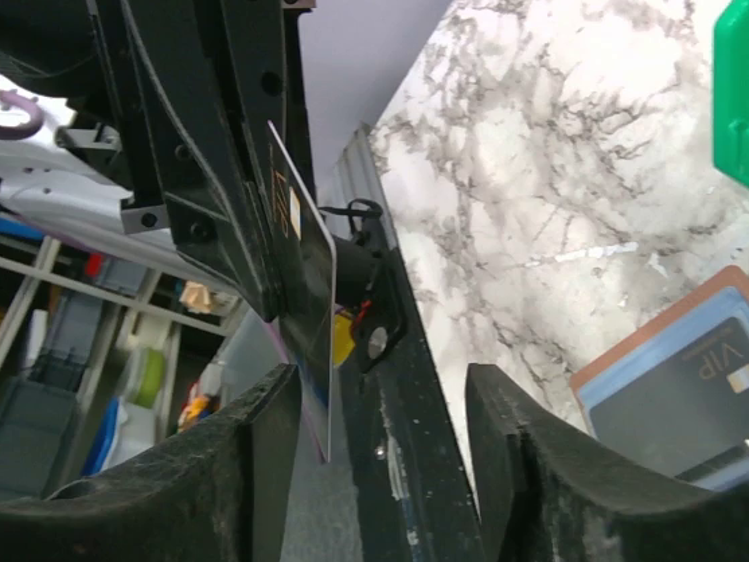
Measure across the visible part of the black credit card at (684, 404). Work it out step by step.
Actual size ≈ 5.2 cm
Endpoints: (659, 364), (723, 465)
Size in the image = √((723 - 659)² + (465 - 364)²) = 120 px
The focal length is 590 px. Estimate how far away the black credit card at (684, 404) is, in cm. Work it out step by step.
Distance = focal length · actual size / size in the image = 590 · 5.2 / 120 = 25.6 cm
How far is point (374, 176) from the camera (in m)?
0.688
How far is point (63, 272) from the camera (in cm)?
254.3
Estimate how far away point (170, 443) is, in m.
0.091
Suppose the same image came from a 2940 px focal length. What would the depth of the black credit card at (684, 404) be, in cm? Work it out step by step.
Distance = focal length · actual size / size in the image = 2940 · 5.2 / 120 = 127.4 cm
